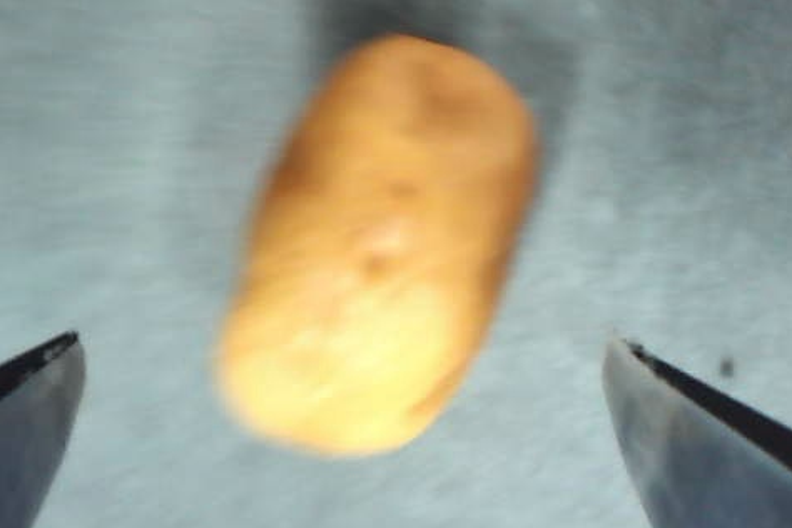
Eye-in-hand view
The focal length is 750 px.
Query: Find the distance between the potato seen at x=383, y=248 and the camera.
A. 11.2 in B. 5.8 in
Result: B
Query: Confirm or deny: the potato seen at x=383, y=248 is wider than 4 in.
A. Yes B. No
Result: B
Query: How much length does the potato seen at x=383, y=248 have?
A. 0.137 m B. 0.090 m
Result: B
